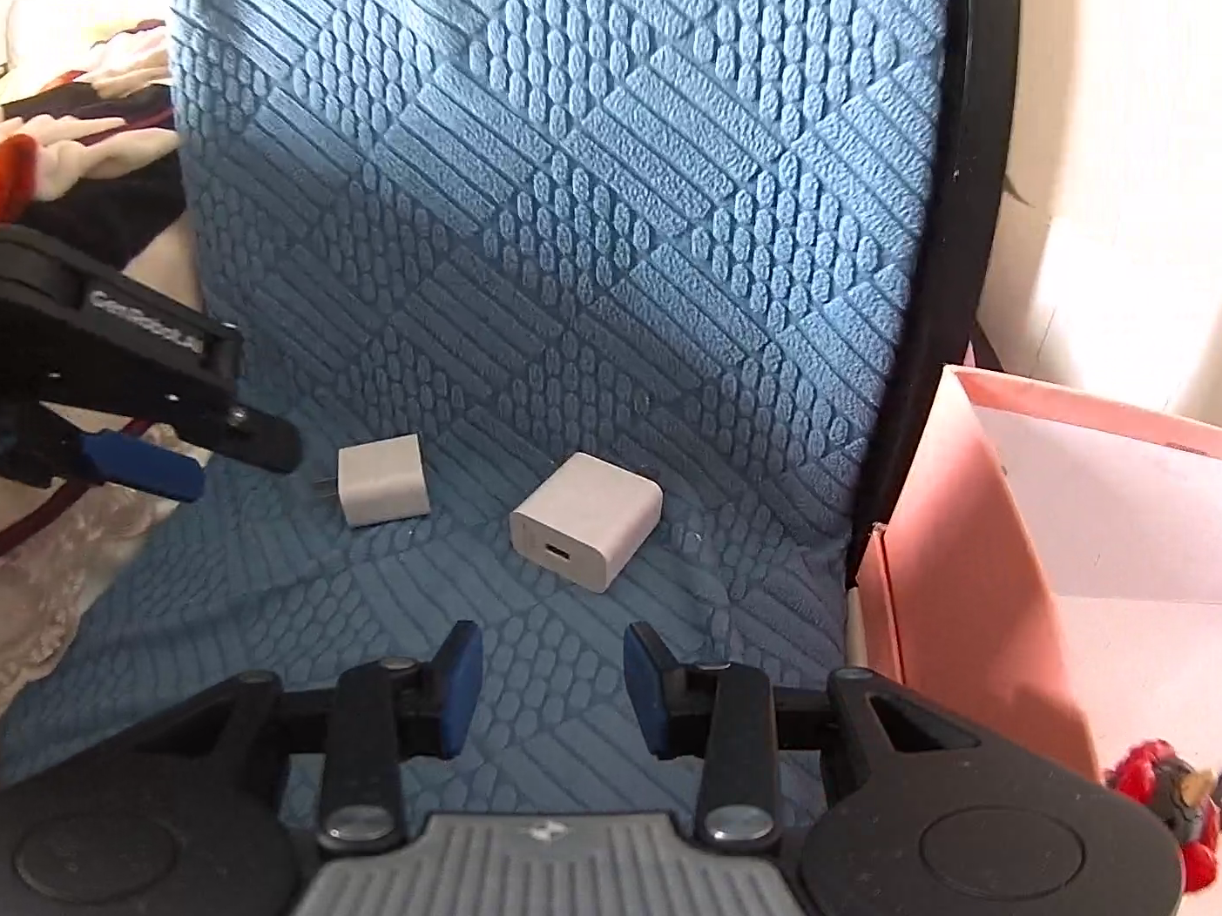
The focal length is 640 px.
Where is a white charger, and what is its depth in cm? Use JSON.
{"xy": [591, 515], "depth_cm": 26.6}
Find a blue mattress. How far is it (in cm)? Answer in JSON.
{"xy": [519, 205], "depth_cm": 24.1}
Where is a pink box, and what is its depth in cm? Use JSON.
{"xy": [1046, 582], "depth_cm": 11.8}
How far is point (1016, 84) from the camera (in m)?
0.148
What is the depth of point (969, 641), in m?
0.153
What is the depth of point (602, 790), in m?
0.203
